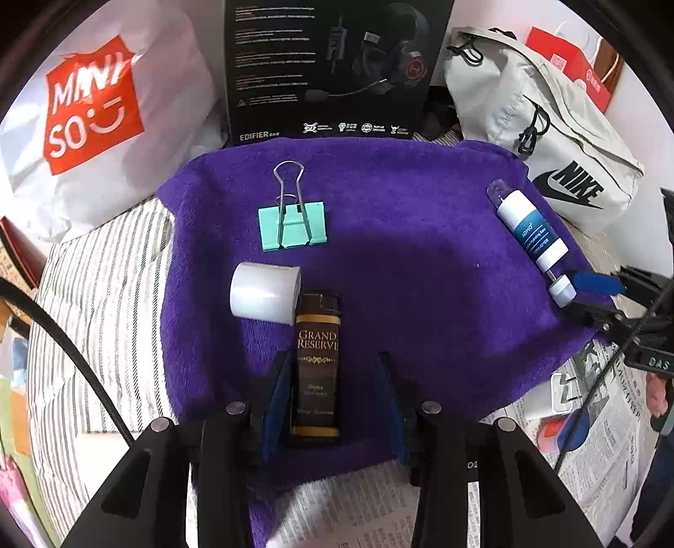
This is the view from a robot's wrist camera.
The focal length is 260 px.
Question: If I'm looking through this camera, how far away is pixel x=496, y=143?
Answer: 22.0cm.

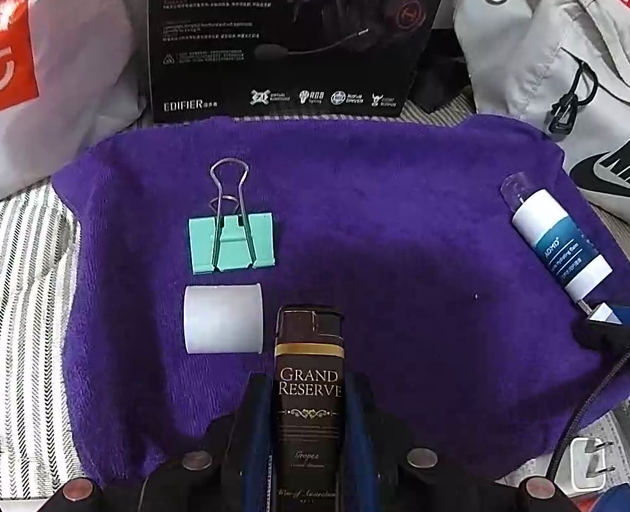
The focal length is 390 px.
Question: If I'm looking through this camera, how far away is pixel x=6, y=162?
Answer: 17.1cm.

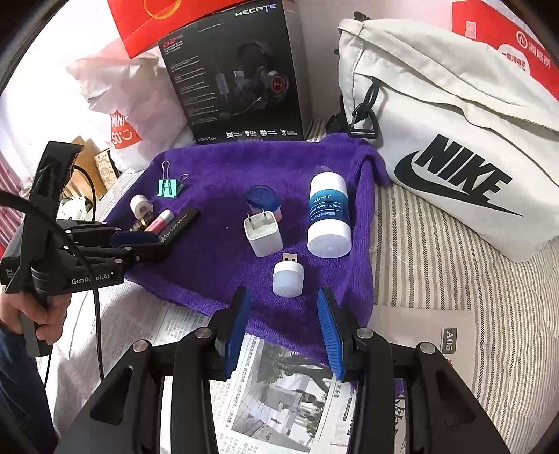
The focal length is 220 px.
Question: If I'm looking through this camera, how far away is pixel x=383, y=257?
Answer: 17.9cm.

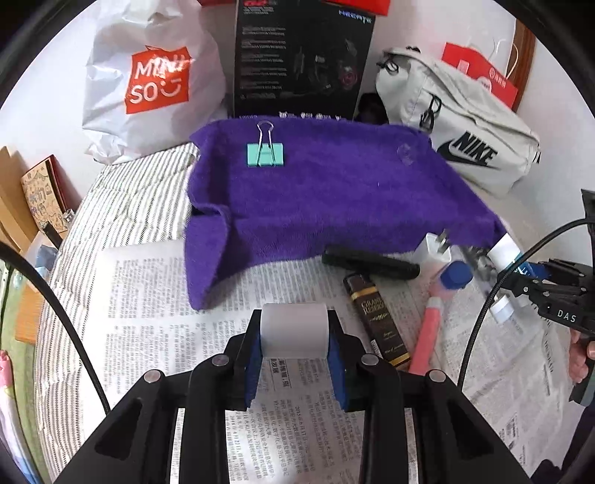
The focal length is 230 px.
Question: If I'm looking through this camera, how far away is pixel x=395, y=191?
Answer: 24.6cm.

